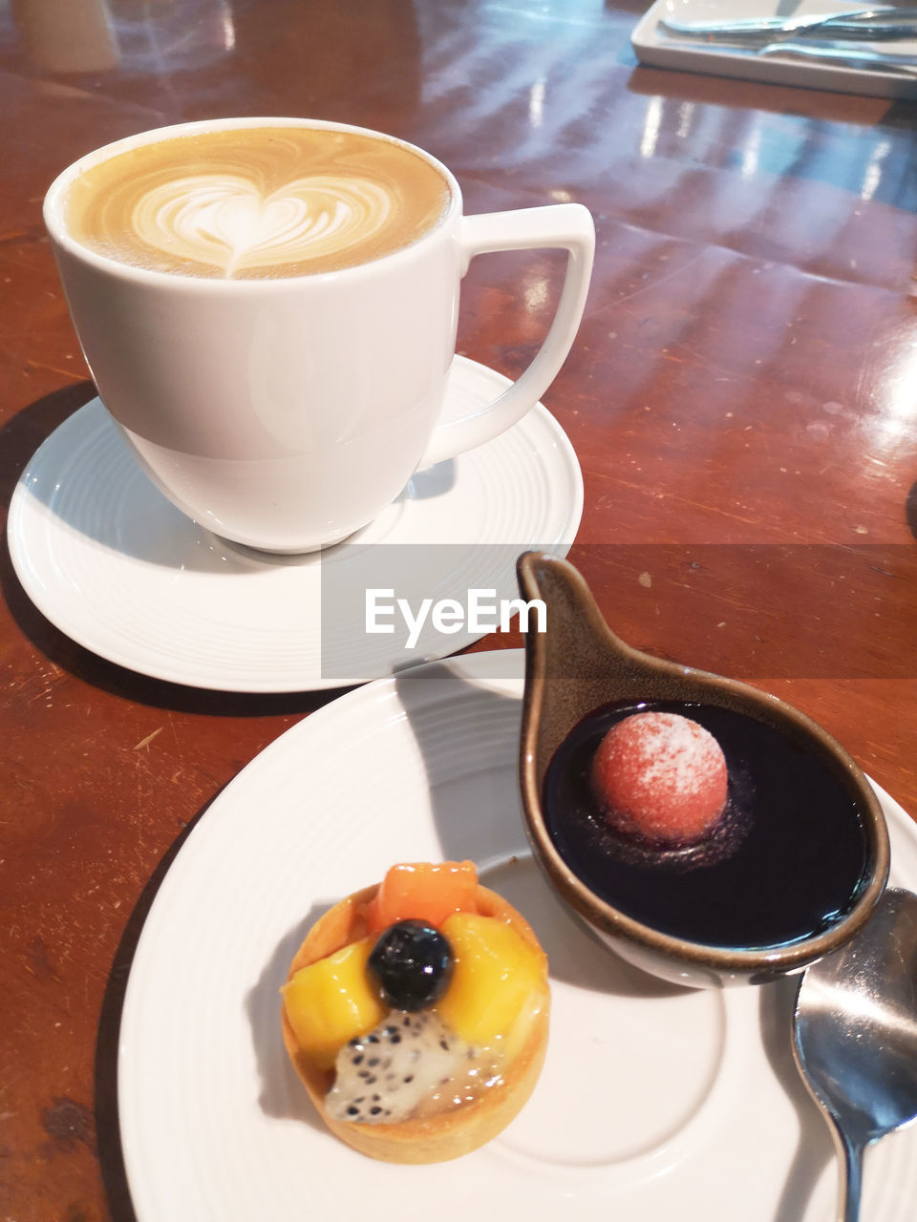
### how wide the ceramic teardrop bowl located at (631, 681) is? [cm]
6.9 centimetres

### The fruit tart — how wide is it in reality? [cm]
6.3 centimetres

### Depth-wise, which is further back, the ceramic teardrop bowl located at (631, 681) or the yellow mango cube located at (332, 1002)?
the ceramic teardrop bowl

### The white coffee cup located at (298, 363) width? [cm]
11.1 centimetres

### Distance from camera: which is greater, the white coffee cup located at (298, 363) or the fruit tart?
the white coffee cup

